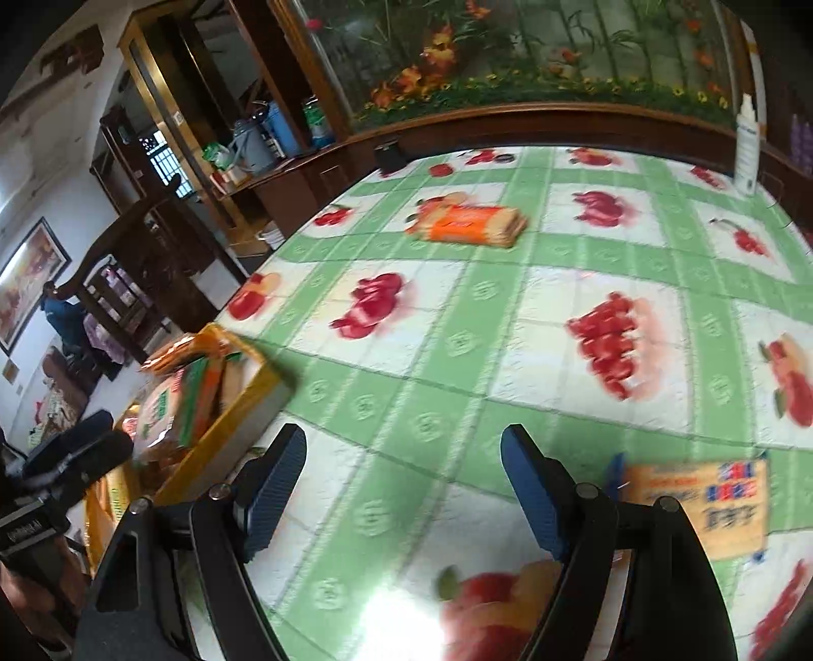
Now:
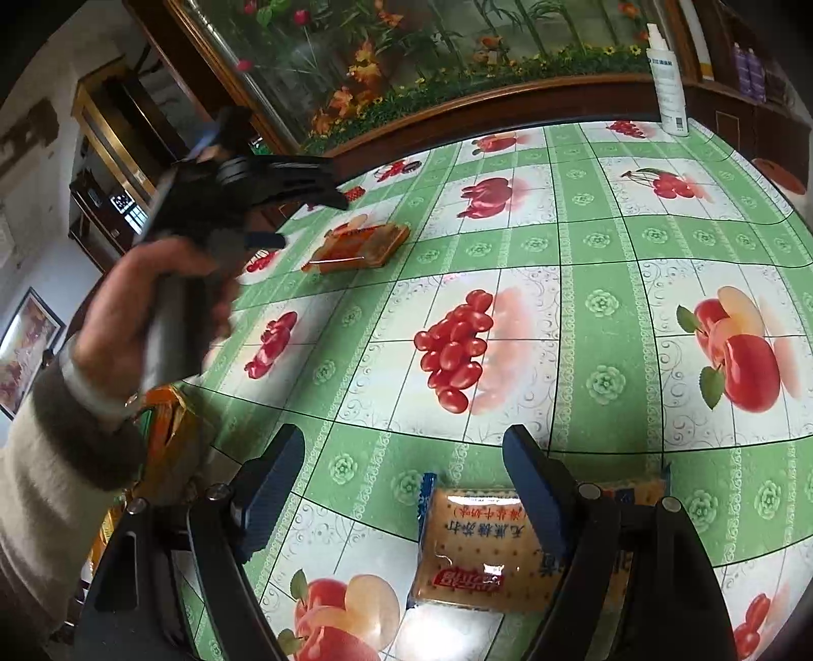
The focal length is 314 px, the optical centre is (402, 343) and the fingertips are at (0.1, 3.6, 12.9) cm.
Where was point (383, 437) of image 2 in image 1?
[550, 418]
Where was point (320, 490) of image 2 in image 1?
[478, 472]
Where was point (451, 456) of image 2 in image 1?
[620, 439]
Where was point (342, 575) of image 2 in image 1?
[510, 564]
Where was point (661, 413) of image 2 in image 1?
[754, 416]
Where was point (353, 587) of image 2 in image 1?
[526, 576]
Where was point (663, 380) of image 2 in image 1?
[754, 392]
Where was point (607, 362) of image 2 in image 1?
[720, 372]
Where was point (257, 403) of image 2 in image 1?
[361, 367]
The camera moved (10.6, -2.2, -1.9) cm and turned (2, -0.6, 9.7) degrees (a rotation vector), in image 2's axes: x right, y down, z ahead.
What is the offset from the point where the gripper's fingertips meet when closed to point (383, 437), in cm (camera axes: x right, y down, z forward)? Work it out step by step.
Same point in image 1: (550, 418)
Lens distortion: too large to triangulate
Estimated depth ≈ 18.1 cm
Right of the camera ≈ -1.2 cm
Down from the camera ≈ 5.6 cm
From the fingertips = (right, down, depth) - fingertips = (-1.2, 5.6, 18.1) - (0.1, 3.6, 12.9) = (-1.3, 2.0, 5.2) cm
Between the fingers? no
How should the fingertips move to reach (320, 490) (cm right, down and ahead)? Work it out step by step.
Same point in image 1: (478, 472)
Lens distortion: too large to triangulate
Estimated depth ≈ 17.6 cm
Right of the camera ≈ -5.1 cm
Down from the camera ≈ 9.2 cm
From the fingertips = (right, down, depth) - fingertips = (-5.1, 9.2, 17.6) - (0.1, 3.6, 12.9) = (-5.2, 5.6, 4.7) cm
Between the fingers? no
